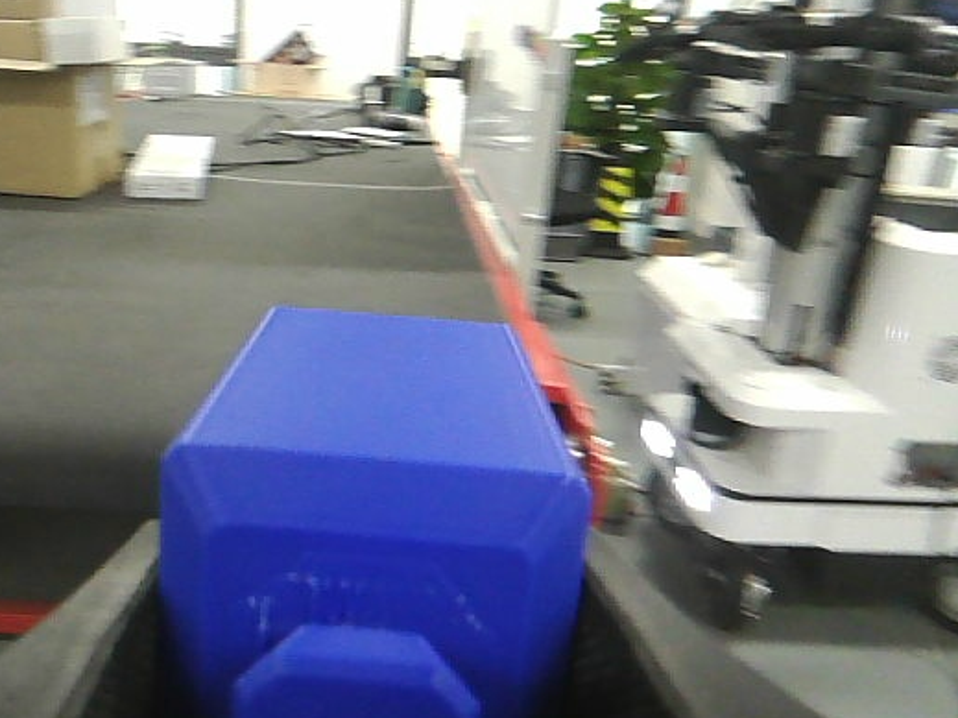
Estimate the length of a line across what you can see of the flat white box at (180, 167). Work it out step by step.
Actual size ≈ 16.0 cm
Opposite edges: (128, 167), (209, 167)
Size in the image = 209 − 128 = 81 px
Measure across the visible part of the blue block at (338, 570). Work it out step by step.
Actual size ≈ 4.6 cm
Opposite edges: (159, 567), (582, 576)
Size in the image = √((582 − 159)² + (576 − 567)²) = 423 px
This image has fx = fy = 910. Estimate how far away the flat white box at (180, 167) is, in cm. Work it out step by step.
Distance = focal length × actual size ÷ size in the image = 910 × 16.0 ÷ 81 = 179.8 cm
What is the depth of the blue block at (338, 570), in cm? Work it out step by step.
Distance = focal length × actual size ÷ size in the image = 910 × 4.6 ÷ 423 = 9.9 cm
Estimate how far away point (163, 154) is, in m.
1.995
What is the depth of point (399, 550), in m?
0.091
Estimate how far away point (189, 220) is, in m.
1.617
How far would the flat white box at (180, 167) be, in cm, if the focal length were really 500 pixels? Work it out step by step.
Distance = focal length × actual size ÷ size in the image = 500 × 16.0 ÷ 81 = 98.8 cm
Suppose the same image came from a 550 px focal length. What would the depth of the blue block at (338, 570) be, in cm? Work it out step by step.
Distance = focal length × actual size ÷ size in the image = 550 × 4.6 ÷ 423 = 6.0 cm
